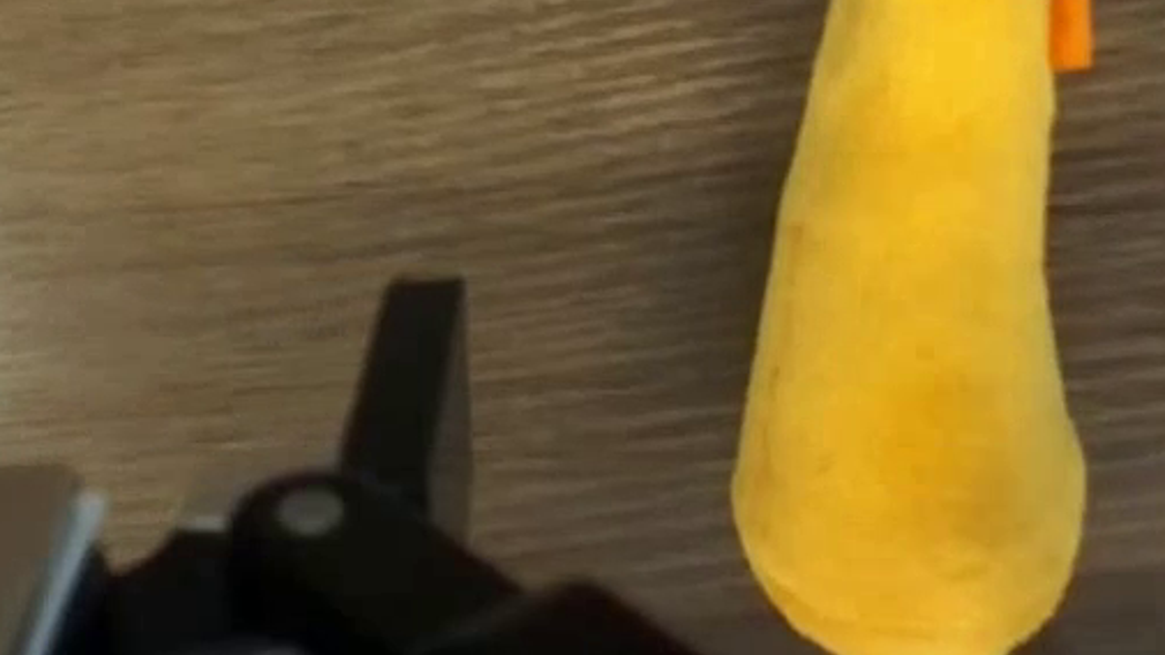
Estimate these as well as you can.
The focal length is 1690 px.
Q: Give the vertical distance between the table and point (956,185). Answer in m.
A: Approximately 0.032m
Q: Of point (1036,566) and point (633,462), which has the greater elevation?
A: Point (1036,566)
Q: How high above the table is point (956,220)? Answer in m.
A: Approximately 0.033m
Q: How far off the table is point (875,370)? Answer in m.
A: Approximately 0.037m
